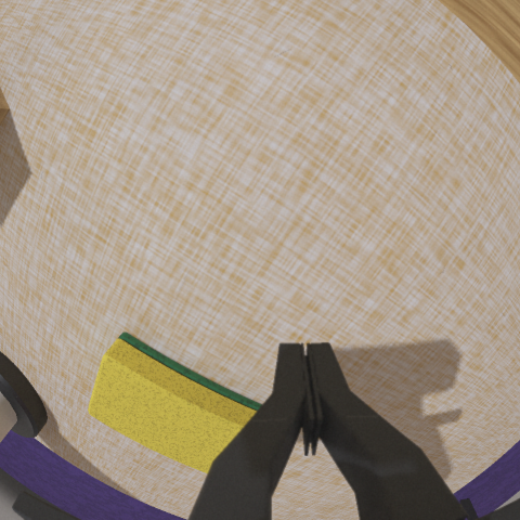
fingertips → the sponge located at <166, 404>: 7.5cm.
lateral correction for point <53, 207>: Left.
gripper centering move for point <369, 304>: Right: 3.5cm, then up: 0.2cm.
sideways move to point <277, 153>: Left: 0.9cm.
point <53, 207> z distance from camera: 11.4cm.
